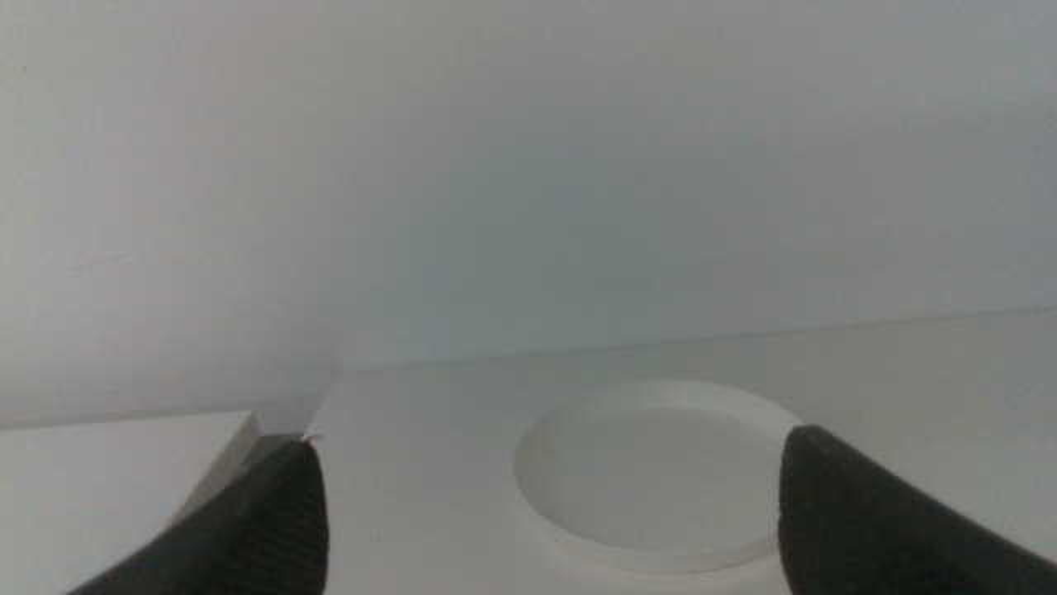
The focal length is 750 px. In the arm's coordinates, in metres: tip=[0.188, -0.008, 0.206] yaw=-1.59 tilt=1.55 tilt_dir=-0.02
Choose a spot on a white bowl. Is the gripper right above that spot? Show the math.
White bowl: at (653, 493)
Going straight down, the gripper lands: below the image
Gap right in the image ≈ 0.057 m
Gap up in the image ≈ 0.278 m
Image right, in the arm's axes = (cos(yaw), sin(yaw)) = (cos(-1.59), sin(-1.59)) = (-0.019, -1.000)
Image up, in the arm's axes = (-sin(yaw), cos(yaw)) = (1.000, -0.019)
Move = gap right × image right + gap up × image up = 0.057 × (-0.019, -1.000) + 0.278 × (1.000, -0.019) = (0.277, -0.062) m
Target = tip + move = (0.188, -0.008) + (0.277, -0.062) = (0.465, -0.070) m
Distance to move = √(0.277² + (-0.062)²) = 0.284 m
Lined up (within 0.02 m)? 0.284 ≥ 0.02, so no
